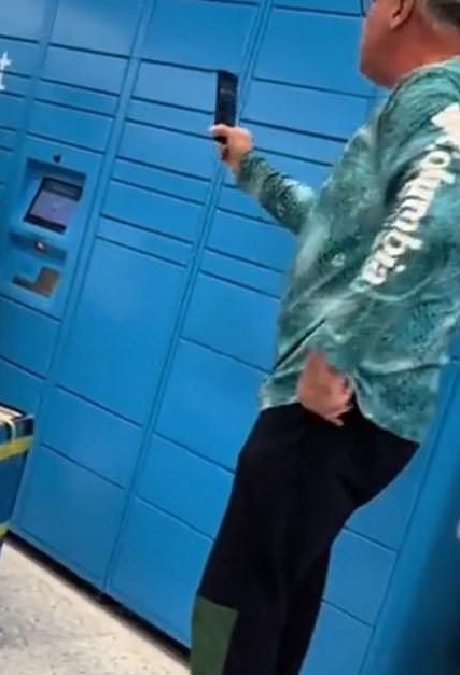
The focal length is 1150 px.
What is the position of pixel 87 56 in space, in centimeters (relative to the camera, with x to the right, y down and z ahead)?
(-33, -66, 272)

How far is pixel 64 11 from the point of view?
2.77 m

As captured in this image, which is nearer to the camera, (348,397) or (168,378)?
(348,397)

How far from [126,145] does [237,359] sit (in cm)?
61

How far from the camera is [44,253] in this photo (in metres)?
2.72

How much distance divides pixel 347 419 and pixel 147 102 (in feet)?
4.07

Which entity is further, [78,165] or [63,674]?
[78,165]

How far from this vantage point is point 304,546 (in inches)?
63.8

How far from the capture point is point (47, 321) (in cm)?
266

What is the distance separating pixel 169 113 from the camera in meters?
2.56

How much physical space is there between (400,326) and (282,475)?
262 millimetres

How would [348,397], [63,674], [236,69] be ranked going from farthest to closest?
[236,69] > [63,674] > [348,397]

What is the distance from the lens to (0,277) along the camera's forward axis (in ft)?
8.23

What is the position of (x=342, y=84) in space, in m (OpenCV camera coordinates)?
(0.22, -0.49, 2.24)

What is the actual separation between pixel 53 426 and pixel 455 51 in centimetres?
140

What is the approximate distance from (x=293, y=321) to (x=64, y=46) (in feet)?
4.48

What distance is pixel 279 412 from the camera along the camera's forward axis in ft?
5.35

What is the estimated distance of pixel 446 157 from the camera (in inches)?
58.3

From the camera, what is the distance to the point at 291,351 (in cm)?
165

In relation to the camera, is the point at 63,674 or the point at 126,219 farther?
the point at 126,219

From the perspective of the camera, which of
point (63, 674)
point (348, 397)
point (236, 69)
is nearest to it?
point (348, 397)

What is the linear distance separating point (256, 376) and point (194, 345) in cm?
19

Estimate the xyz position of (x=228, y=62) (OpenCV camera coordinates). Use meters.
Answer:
(0.00, -0.58, 2.45)
